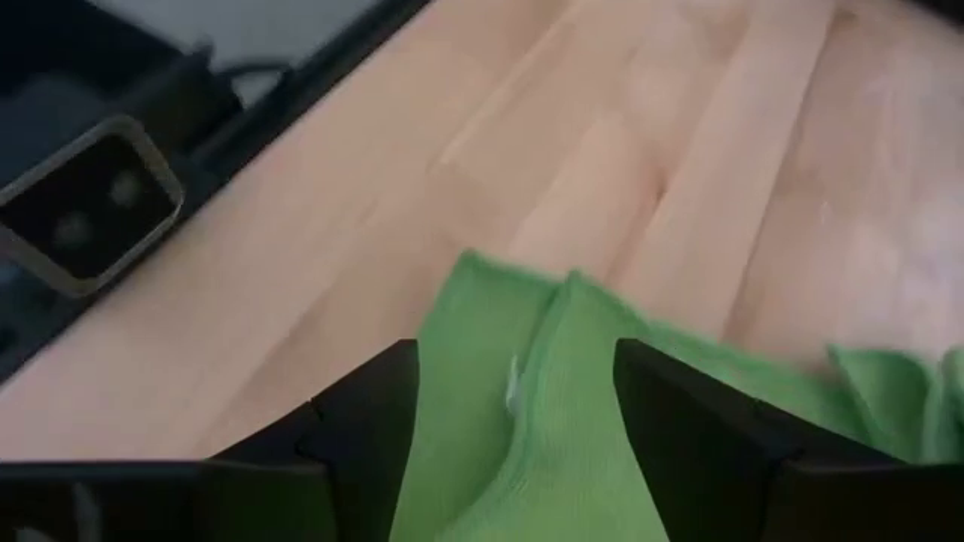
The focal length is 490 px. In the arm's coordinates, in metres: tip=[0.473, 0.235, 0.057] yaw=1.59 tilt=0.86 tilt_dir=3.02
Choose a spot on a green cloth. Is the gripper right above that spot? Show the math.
Green cloth: pixel (523, 473)
Spot straight below the gripper: (476, 417)
Offset right in the picture ≈ 0.017 m
Offset up in the picture ≈ -0.017 m
Picture right, in the arm's axes = (cos(yaw), sin(yaw)) = (cos(1.59), sin(1.59)) = (-0.019, 1.000)
Picture up, in the arm's axes = (-sin(yaw), cos(yaw)) = (-1.000, -0.019)
Move = offset right · picture right + offset up · picture up = 0.017 · (-0.019, 1.000) + (-0.017) · (-1.000, -0.019) = (0.017, 0.017) m
Target = tip + move = (0.473, 0.235) + (0.017, 0.017) = (0.490, 0.252) m
Distance to move = √(0.017² + 0.017²) = 0.024 m
Lined up (within 0.02 m)? 0.024 ≥ 0.02, so no
